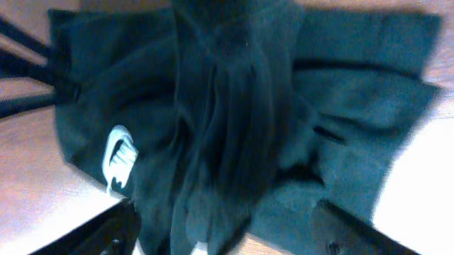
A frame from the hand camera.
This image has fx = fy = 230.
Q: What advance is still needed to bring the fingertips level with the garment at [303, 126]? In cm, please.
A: roughly 5.5 centimeters
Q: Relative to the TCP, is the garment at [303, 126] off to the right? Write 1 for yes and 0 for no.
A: 1
